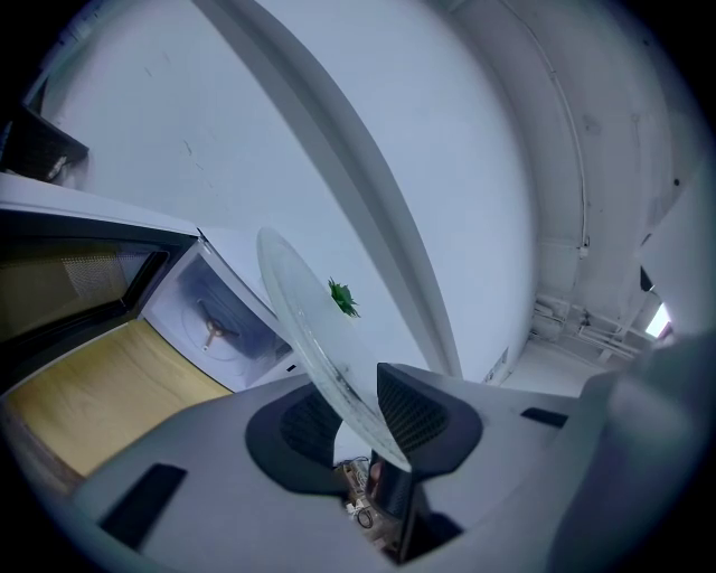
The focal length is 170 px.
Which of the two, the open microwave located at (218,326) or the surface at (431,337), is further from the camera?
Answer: the surface at (431,337)
